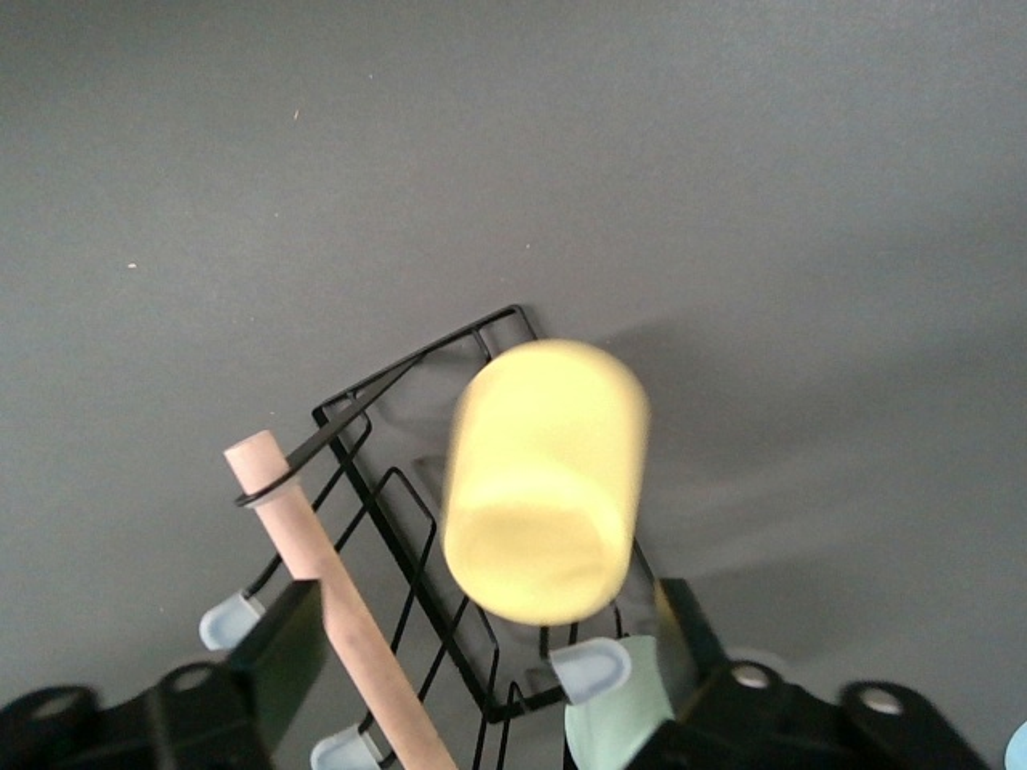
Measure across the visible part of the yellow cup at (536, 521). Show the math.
True size ≈ 9.7 cm
Edges: (522, 623), (562, 340)
Size in pixels = √((562 - 522)² + (623 - 340)²) = 286 px
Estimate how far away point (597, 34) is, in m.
0.298
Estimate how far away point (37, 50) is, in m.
0.320
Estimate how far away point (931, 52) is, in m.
0.289
